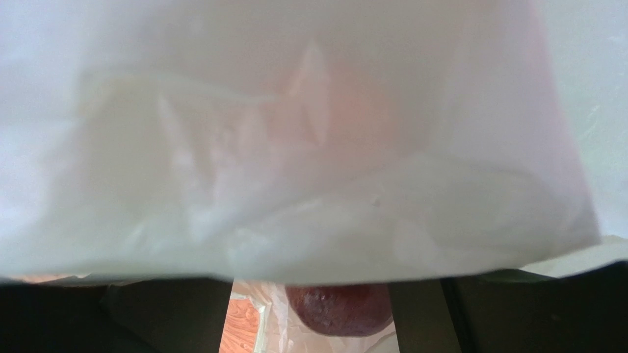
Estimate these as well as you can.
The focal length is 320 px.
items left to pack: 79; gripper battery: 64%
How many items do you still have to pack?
79 items

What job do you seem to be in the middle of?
I seem to be handling a dark, round, fruit-like object among thin wrapping or bags.

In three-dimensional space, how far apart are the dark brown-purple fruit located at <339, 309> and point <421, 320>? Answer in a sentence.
The direct distance between the dark brown-purple fruit located at <339, 309> and point <421, 320> works out to 56 millimetres.

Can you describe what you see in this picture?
A translucent whitish sheet, with a faint orange-pink patch showing through, fills most of the view, while below it a dark reddish-brown round object, probably a fruit, sits between dark gripper fingers on crinkled, pale wrapping over an orange wood-look surface.

